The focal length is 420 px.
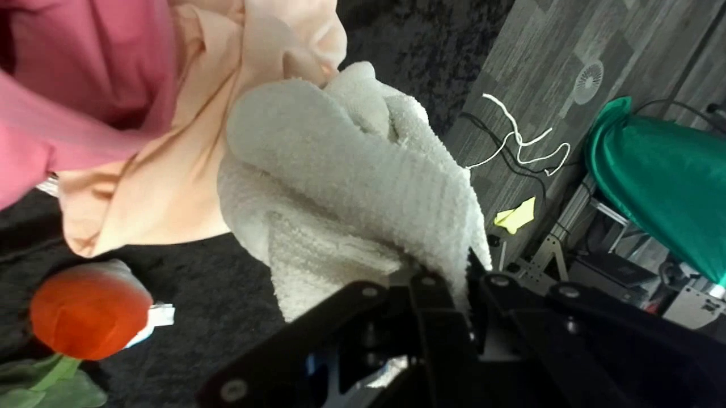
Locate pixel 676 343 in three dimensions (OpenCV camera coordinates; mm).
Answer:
(73, 32, 98)

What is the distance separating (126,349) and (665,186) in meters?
2.547

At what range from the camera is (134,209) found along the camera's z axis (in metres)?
0.290

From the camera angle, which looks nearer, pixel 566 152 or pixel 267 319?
pixel 267 319

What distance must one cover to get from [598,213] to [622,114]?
71.0 cm

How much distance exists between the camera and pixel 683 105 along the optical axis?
8.972 feet

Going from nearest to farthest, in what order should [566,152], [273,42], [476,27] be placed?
[273,42], [476,27], [566,152]

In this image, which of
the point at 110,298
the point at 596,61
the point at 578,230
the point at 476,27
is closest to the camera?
the point at 110,298

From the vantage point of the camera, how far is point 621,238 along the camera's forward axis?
2900mm

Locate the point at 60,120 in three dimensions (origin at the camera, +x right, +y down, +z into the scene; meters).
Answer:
(-0.135, -0.038, 0.184)

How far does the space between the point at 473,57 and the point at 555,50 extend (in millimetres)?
1745

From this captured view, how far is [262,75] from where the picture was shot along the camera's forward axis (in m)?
0.260

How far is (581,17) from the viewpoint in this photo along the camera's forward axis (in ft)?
6.325

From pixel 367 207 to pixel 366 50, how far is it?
0.976ft

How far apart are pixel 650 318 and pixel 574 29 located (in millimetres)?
2215

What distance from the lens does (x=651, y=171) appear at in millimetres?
2252

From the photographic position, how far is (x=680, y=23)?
239.1 centimetres

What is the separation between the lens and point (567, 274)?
284.3cm

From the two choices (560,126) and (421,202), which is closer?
(421,202)

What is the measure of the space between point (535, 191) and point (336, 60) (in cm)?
228.9

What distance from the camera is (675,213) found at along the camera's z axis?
2.146m

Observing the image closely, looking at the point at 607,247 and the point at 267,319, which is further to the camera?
the point at 607,247

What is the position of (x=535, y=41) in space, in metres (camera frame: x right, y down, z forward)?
(0.756, -0.736, 1.848)
